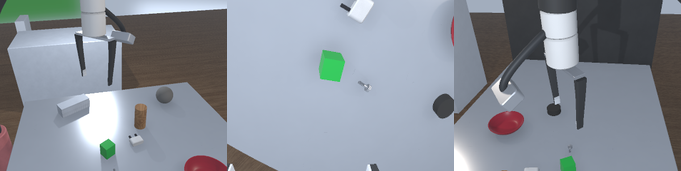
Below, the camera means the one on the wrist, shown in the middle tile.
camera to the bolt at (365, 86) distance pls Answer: ~14.3 inches
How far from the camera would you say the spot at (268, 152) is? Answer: ~16.6 inches
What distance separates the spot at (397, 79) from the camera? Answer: ~14.9 inches
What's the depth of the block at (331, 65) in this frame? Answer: ~11.8 inches
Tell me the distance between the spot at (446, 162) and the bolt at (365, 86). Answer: ~16.9 inches
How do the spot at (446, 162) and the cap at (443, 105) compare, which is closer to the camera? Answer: the cap at (443, 105)
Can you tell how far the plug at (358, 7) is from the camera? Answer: ~11.4 inches
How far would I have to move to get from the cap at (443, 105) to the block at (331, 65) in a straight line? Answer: ~10.7 inches
